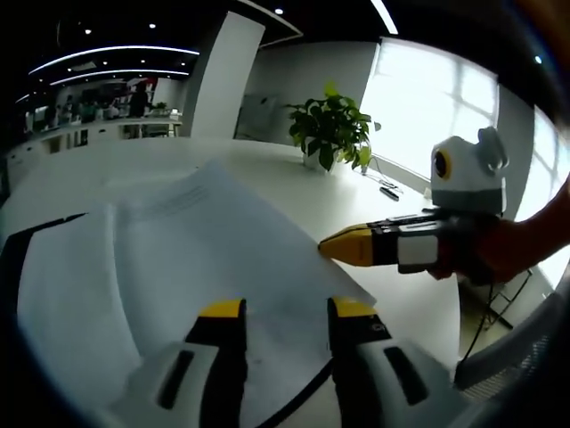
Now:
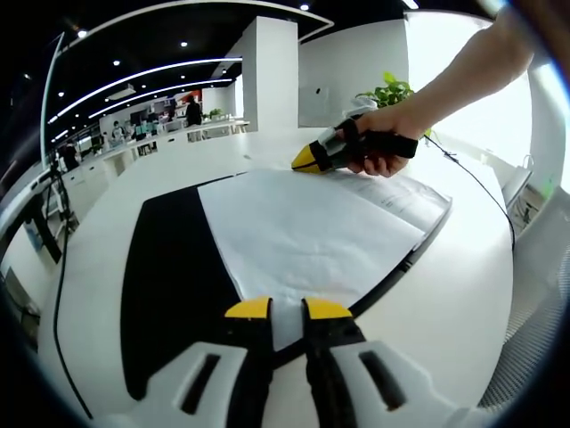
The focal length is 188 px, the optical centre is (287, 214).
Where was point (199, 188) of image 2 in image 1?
out of view
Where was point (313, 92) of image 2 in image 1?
[259, 101]
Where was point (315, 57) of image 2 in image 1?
[273, 66]
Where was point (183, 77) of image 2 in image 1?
[143, 61]
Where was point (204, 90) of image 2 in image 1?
[160, 79]
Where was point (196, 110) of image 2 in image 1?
[142, 100]
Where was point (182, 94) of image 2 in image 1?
[138, 79]
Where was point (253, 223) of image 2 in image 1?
out of view
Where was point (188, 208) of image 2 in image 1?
out of view
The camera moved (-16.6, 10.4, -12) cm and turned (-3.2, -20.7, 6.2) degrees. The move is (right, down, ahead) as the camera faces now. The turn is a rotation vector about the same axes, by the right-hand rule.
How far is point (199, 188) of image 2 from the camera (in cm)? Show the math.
Same point in image 1: out of view, so can't triangulate
Estimated depth: about 29.9 cm
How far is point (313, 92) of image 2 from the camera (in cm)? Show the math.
Same point in image 1: (259, 101)
Lens distortion: too large to triangulate
Estimated depth: about 294.9 cm
